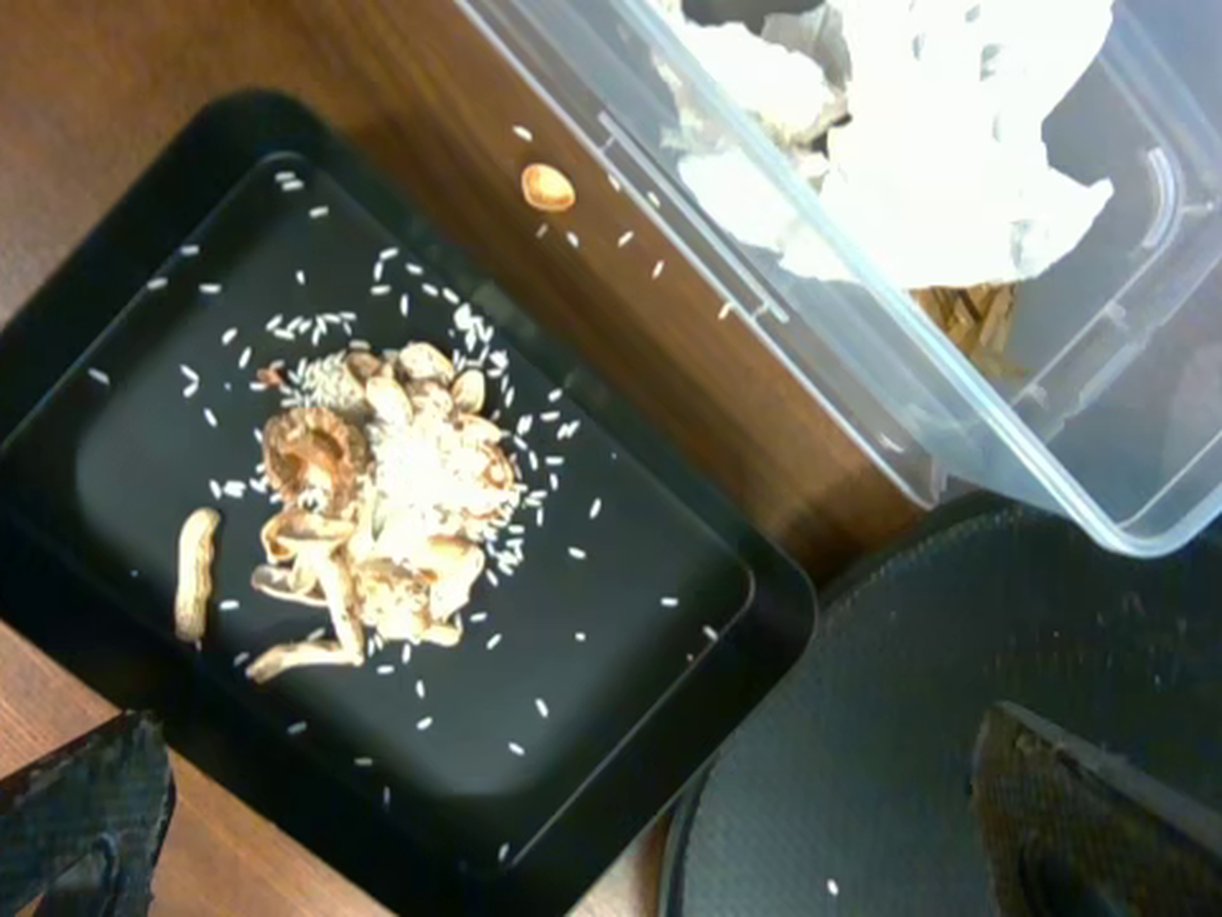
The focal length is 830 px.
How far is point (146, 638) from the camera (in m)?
0.302
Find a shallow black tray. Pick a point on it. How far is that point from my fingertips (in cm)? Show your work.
Where the fingertips would meet: at (569, 754), depth ≈ 9.5 cm
Shallow black tray: at (52, 469), depth ≈ 29.6 cm
Ahead = object depth − fingertip depth = 29.6 − 9.5 = 20.1 cm
Right of the fingertips ≈ -18.9 cm
Down from the fingertips ≈ -3.1 cm
Straight-line distance = √(ahead² + right² + down²) = √(20.1² + (-18.9)² + (-3.1)²) = 27.8 cm
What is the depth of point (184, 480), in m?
0.301
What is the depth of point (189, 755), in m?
0.279
